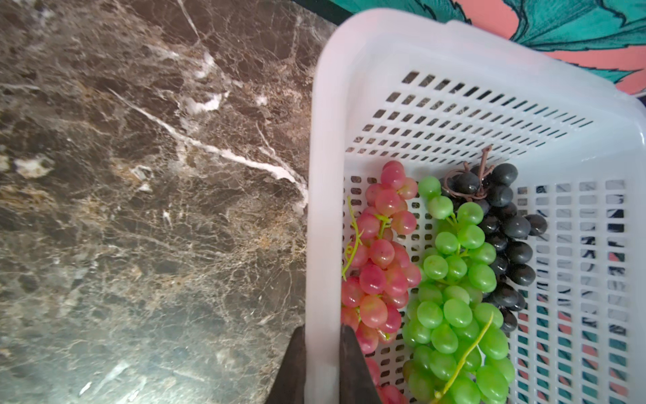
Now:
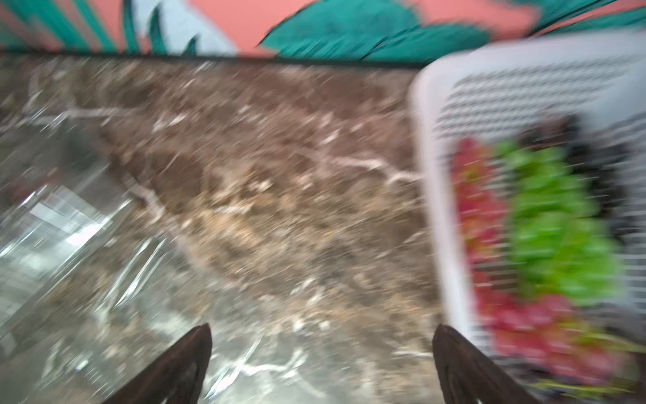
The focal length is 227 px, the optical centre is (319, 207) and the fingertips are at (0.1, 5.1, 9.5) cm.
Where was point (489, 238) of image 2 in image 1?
[389, 324]
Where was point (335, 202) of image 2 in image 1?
[195, 227]
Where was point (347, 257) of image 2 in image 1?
[203, 324]
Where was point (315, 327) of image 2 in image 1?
out of view
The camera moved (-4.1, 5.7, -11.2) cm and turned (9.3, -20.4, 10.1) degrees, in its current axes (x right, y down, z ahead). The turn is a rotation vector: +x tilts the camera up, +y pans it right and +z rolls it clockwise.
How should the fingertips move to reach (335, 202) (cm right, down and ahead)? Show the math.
In image 1: (195, 227)
Lens distortion: small
Corrected for the turn = (195, 227) rotated by (-9.3, 20.4, -10.1) degrees = (291, 274)
Disparity in y = 274 − 202 = 72 px
Pixels from centre = 274 − 207 = 67 px
Depth = (focal length × move down − pixels from centre × move ahead) / disparity = (227 × 5.7 − 67 × (-11.2)) / 72 = (1293.9 − (-750.4)) / 72 = 2044.3 / 72 = 28.4 cm
Right of the camera = (x − centre x) × depth / focal length = (335 − 319) × 28.4 / 227 = 2.0 cm
Down from the camera = (y − centre y) × depth / focal length = (202 − 207) × 28.4 / 227 = -0.6 cm
Offset = (right, down, depth) − fingertips = (2.0, -0.6, 28.4) − (0.1, 5.1, 9.5) = (1.9, -5.7, 18.9) cm
Between the fingers? no
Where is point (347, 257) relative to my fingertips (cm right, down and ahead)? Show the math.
In image 1: (203, 324)
Lens distortion: small
Corrected for the turn = (203, 324) rotated by (-9.3, 20.4, -10.1) degrees = (310, 373)
Disparity in y = 373 − 257 = 116 px
Pixels from centre = 373 − 207 = 166 px
Depth = (focal length × move down − pixels from centre × move ahead) / disparity = (227 × 5.7 − 166 × (-11.2)) / 116 = (1293.9 − (-1859.2)) / 116 = 3153.1 / 116 = 27.2 cm
Right of the camera ≈ 3.3 cm
Down from the camera ≈ 5.5 cm
Offset = (right, down, depth) − fingertips = (3.3, 5.5, 27.2) − (0.1, 5.1, 9.5) = (3.2, 0.4, 17.7) cm
Between the fingers? no
